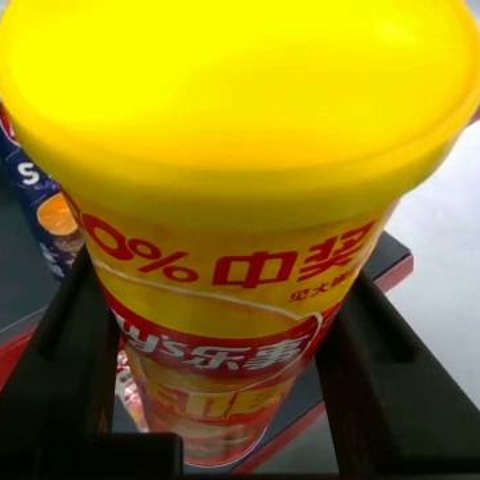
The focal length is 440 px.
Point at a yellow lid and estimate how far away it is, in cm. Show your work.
Pixel: (230, 114)
Endpoints: (11, 114), (471, 114)
Span in pixels = 471 - 11 = 460 px
Physical span ≈ 5.1 cm
Distance from the camera = focal length × physical span / span in pixels = 440 × 5.1 / 460 = 4.9 cm
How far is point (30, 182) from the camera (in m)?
0.270
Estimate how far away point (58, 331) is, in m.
0.082
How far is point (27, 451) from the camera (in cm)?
6.3
